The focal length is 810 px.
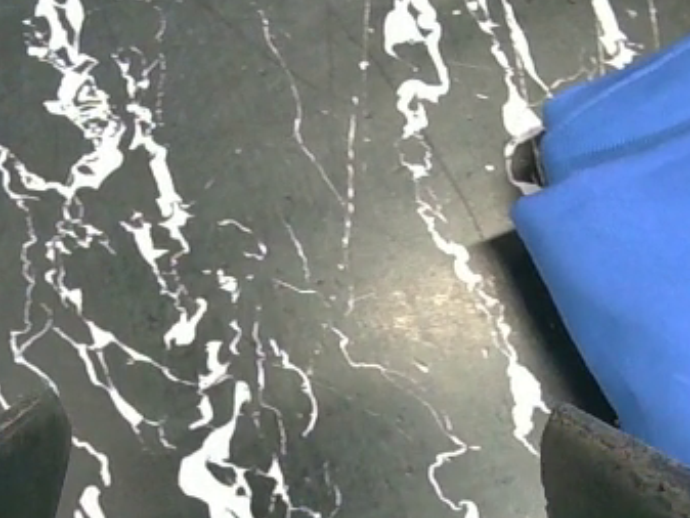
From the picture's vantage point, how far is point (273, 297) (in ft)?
1.048

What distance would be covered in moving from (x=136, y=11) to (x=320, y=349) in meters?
0.162

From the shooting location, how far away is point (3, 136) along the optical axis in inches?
13.19

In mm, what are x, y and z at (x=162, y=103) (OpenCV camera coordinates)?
(-76, -64, 334)

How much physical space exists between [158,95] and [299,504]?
176 mm

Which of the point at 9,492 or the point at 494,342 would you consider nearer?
the point at 9,492

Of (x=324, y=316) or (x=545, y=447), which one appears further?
(x=324, y=316)

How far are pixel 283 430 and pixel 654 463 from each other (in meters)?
0.216

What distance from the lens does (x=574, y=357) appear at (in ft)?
1.021

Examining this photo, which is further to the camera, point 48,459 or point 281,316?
point 281,316

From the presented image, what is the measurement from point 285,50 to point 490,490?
0.194m

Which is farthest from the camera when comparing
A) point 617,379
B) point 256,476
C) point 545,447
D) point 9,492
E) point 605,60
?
point 605,60

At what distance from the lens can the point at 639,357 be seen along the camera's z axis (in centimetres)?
24.7

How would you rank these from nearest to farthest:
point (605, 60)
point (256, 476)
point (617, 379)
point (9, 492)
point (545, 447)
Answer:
point (9, 492)
point (545, 447)
point (617, 379)
point (256, 476)
point (605, 60)

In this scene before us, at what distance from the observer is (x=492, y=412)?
0.309 meters

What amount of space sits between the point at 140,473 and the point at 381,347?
108 mm

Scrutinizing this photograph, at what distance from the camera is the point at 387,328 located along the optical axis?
0.316 metres

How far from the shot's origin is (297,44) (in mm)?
336

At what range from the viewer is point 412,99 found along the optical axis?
330 millimetres

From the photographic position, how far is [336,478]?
0.308 meters

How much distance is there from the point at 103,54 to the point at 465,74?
0.150 metres

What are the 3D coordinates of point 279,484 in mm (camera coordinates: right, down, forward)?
(-26, 88, 308)

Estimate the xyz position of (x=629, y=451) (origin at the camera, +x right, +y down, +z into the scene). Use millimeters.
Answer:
(41, 28, 114)
